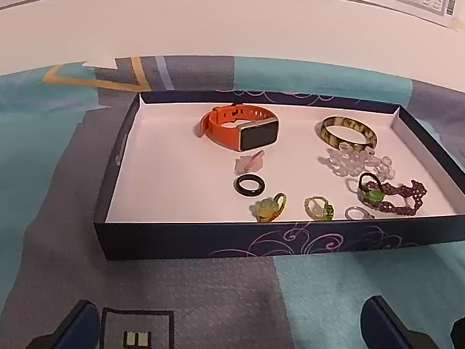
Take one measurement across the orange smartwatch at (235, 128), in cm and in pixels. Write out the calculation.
Actual span ≈ 7.1 cm
Endpoints: (199, 128), (278, 128)
Apparent span = 278 - 199 = 79 px
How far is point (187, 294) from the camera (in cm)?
17.9
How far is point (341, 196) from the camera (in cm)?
24.8
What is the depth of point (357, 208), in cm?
23.7
